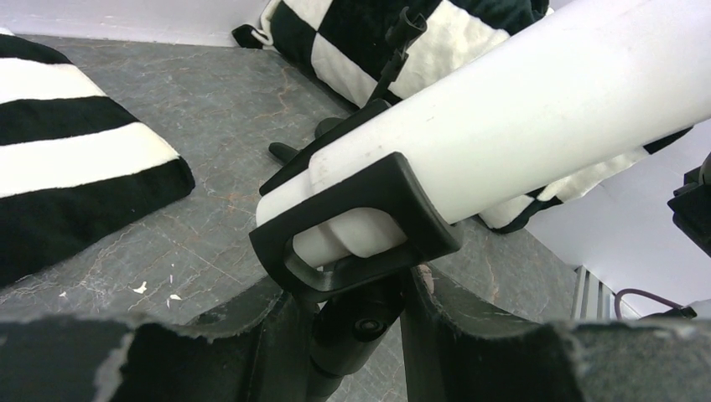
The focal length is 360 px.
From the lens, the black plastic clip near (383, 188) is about 3 inches away.
